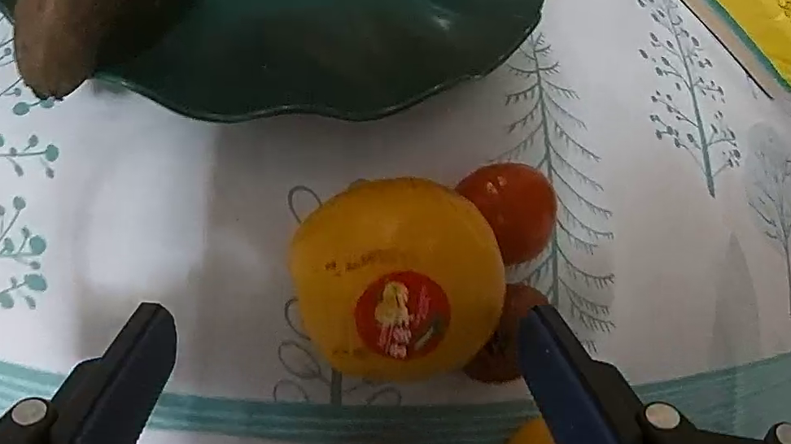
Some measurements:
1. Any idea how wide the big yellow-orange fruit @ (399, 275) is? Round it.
Approximately 0.05 meters
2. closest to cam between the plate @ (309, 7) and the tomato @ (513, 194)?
The tomato
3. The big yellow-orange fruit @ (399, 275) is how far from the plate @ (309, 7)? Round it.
Approximately 0.11 meters
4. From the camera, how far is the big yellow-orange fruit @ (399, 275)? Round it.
Approximately 0.10 meters
